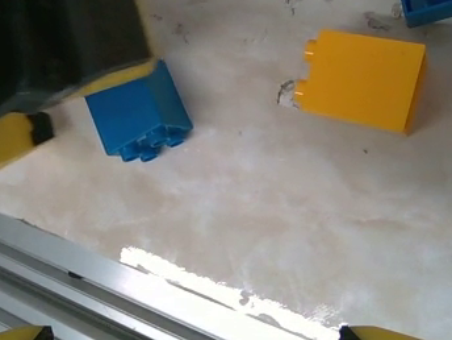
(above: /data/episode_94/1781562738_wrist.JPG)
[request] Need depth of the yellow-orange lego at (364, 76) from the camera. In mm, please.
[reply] 188 mm
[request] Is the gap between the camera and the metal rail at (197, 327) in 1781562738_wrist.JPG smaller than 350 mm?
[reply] yep
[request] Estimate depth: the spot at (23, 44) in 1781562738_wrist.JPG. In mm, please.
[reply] 148 mm
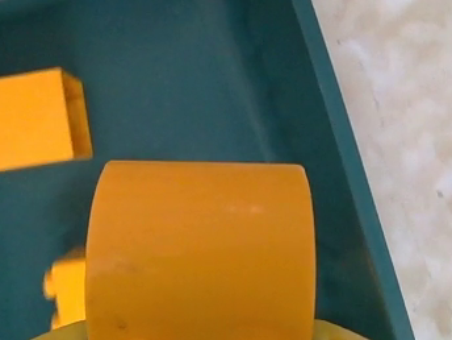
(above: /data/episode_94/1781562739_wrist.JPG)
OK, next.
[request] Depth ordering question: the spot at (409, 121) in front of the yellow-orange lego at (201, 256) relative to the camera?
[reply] nope
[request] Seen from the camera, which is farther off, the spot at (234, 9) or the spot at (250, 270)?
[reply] the spot at (234, 9)
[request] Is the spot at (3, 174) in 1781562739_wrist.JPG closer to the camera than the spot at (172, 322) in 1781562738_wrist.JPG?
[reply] yep
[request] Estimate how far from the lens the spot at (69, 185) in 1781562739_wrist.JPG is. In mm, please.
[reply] 209 mm
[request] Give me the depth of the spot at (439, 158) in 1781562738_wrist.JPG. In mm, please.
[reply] 209 mm
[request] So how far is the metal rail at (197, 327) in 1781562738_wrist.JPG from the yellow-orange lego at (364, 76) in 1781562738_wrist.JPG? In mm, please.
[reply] 141 mm
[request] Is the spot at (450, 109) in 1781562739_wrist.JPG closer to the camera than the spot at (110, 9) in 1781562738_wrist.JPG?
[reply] nope
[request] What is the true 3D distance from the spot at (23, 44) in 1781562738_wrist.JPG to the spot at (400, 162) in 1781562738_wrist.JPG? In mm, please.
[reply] 151 mm
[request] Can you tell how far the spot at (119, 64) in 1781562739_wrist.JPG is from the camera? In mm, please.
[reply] 208 mm
